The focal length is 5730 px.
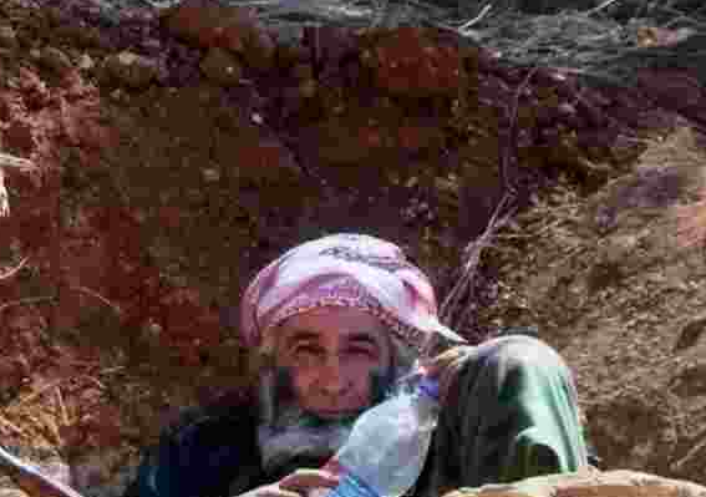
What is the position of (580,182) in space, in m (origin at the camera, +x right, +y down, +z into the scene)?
(0.56, -0.16, 14.19)

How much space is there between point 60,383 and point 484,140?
1709 mm

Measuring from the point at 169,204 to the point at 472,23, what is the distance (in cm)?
154

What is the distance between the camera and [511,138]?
14.3m

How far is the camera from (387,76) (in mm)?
14185

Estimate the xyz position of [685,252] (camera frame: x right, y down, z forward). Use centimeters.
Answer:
(78, 1, 1339)

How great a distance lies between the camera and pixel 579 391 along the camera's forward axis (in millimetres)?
12895

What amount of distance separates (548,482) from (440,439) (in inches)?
114

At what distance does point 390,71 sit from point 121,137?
780 millimetres

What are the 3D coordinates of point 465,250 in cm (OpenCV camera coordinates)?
(27, 1, 1386)

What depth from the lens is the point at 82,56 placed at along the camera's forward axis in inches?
553

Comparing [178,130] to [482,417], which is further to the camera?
[178,130]

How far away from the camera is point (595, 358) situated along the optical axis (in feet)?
43.0

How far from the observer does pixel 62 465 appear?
12.7 meters

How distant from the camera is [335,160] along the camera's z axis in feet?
46.3

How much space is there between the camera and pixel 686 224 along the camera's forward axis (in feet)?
44.5

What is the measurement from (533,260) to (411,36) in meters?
0.74

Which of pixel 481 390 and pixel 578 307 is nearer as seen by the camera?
pixel 481 390

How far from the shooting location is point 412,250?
13.9 metres

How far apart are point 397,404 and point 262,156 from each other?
104 inches

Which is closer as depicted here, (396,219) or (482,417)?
(482,417)
